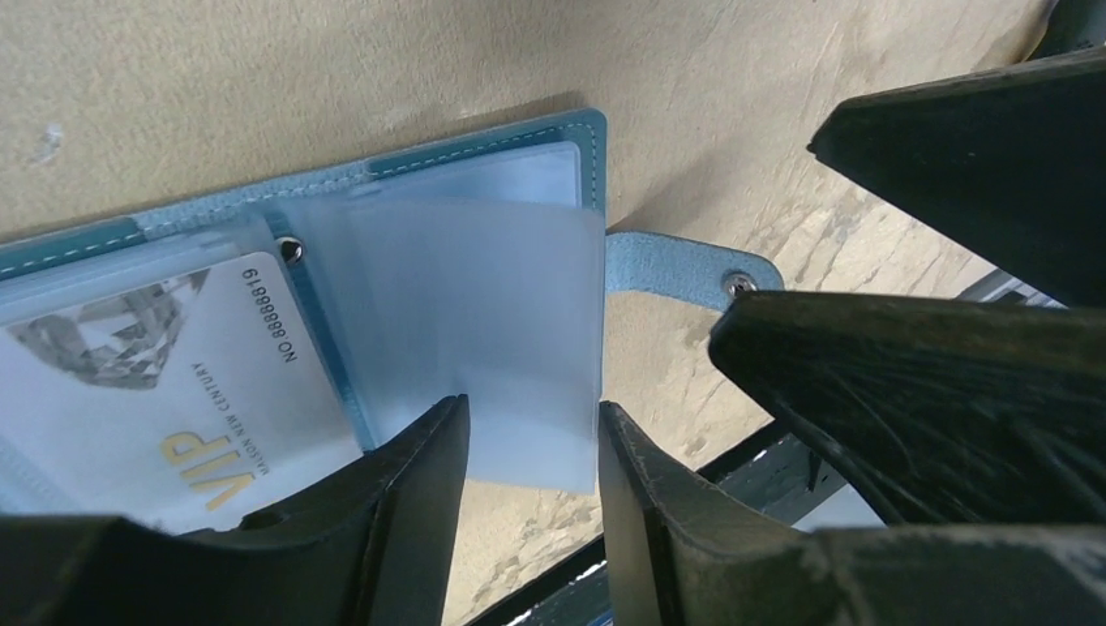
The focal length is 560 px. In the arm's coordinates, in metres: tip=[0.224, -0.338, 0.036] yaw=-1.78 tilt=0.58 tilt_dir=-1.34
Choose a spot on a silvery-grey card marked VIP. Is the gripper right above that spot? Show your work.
Silvery-grey card marked VIP: at (132, 393)
Spot straight below the gripper: (511, 384)
Gap right in the picture ≈ -0.079 m
Gap up in the picture ≈ 0.030 m
Picture right, in the arm's axes = (cos(yaw), sin(yaw)) = (cos(-1.78), sin(-1.78)) = (-0.208, -0.978)
Picture up, in the arm's axes = (-sin(yaw), cos(yaw)) = (0.978, -0.208)
Move = gap right · picture right + gap up · picture up = -0.079 · (-0.208, -0.978) + 0.030 · (0.978, -0.208) = (0.046, 0.071) m
New position = tip + move = (0.224, -0.338) + (0.046, 0.071) = (0.270, -0.267) m
Distance to move = √(0.046² + 0.071²) = 0.085 m
Lined up (within 0.02 m)? 0.085 ≥ 0.02, so no
